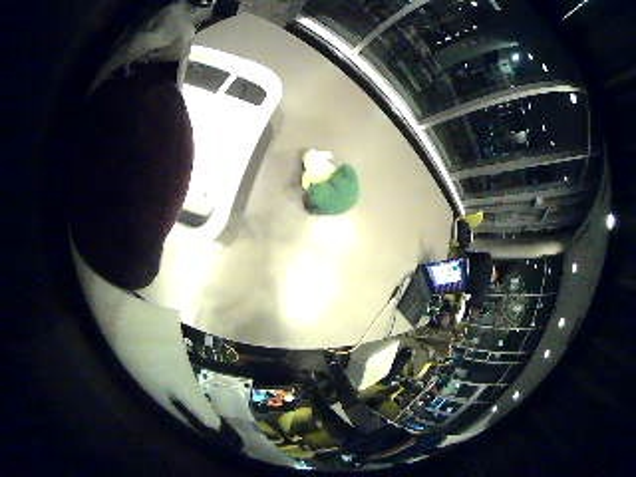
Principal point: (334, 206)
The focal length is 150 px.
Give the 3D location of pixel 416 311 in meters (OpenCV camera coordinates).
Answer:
(0.434, 0.615, 0.635)

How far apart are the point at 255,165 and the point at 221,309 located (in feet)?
1.108

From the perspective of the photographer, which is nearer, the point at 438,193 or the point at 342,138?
the point at 342,138

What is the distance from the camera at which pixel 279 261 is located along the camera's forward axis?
32.0 cm

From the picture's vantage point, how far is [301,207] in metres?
0.366

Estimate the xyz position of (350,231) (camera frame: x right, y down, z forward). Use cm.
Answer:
(4.1, 9.8, 44.8)

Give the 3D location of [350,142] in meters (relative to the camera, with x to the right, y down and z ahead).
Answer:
(0.044, -0.191, 0.478)

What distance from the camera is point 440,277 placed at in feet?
2.151

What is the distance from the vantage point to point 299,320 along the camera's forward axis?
32.0 cm

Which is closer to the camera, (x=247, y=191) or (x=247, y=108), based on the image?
(x=247, y=108)

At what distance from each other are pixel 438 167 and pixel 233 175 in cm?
240.6

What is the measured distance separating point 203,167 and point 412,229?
0.765 metres

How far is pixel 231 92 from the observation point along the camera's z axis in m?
0.196

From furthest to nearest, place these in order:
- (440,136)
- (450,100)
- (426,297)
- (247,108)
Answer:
(440,136) > (450,100) > (426,297) > (247,108)

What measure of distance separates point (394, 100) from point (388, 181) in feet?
4.511

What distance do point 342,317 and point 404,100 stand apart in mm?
2193

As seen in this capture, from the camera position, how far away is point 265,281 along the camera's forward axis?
294 millimetres

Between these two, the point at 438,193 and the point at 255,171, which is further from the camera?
the point at 438,193

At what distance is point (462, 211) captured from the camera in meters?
2.563

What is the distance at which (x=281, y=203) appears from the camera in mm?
339

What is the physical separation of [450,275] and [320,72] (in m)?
1.098

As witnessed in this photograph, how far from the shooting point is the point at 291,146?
362 millimetres

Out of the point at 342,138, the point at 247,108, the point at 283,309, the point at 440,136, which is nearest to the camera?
the point at 247,108
